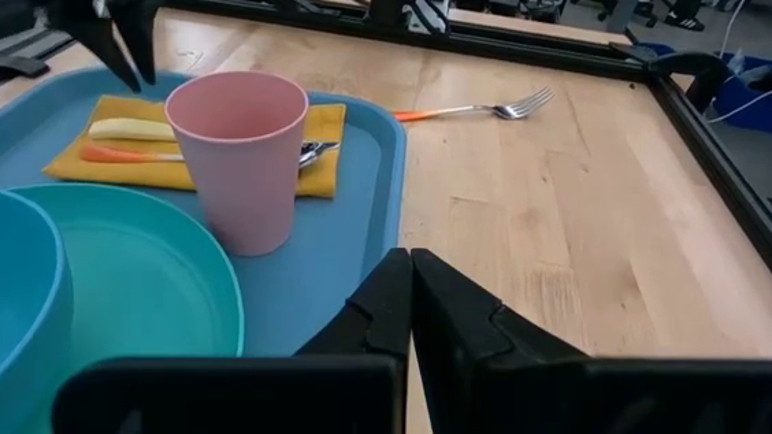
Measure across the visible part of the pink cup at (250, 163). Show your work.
True span ≈ 6.7 cm
Edges: (184, 155), (298, 170)
Apparent span = √((298 − 184)² + (170 − 155)²) = 115 px
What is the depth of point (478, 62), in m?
0.61
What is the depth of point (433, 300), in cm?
7.7
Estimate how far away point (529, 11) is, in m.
2.01
